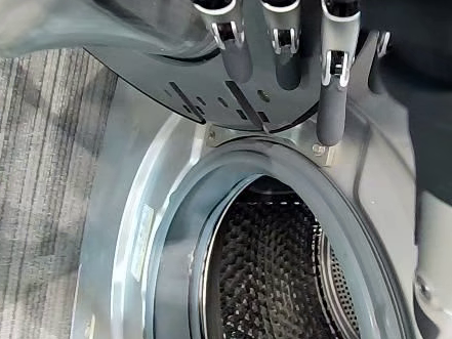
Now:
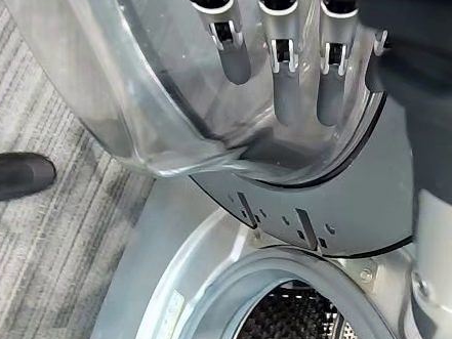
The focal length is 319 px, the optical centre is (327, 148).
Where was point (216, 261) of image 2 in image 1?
[178, 169]
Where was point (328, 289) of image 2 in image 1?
[285, 173]
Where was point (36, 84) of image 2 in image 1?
out of view
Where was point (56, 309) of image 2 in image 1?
[38, 239]
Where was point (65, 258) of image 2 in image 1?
[32, 189]
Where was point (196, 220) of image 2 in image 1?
[153, 133]
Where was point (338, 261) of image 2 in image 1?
[288, 139]
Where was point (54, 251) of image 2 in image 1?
[19, 183]
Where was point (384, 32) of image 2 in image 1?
on the gripper
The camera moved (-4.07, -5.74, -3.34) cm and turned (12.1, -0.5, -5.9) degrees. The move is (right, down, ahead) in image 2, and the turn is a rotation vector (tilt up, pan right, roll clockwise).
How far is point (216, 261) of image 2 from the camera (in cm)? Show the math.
In image 1: (178, 169)
Lens distortion: small
Corrected for the turn = (178, 169) rotated by (-12.1, 0.5, 5.9) degrees = (172, 222)
Shift in x = 172 - 216 = -44 px
Pixels from centre = 172 - 327 = -155 px
Depth = (focal length * move right - pixels from centre * move ahead) / shift = (319 * (-4.07) - (-155) * (-3.34)) / (-44) = (-1298.33 - 517.7) / (-44) = -1816.03 / (-44) = 41.3 cm
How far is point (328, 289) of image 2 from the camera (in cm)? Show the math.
In image 1: (285, 173)
Lens distortion: small
Corrected for the turn = (285, 173) rotated by (-12.1, 0.5, 5.9) degrees = (280, 238)
Shift in y = 238 - 289 = -51 px
Pixels from centre = 238 - 148 = 90 px
Depth = (focal length * move down - pixels from centre * move ahead) / shift = (319 * (-5.74) - 90 * (-3.34)) / (-51) = (-1831.06 - (-300.6)) / (-51) = -1530.46 / (-51) = 30.0 cm
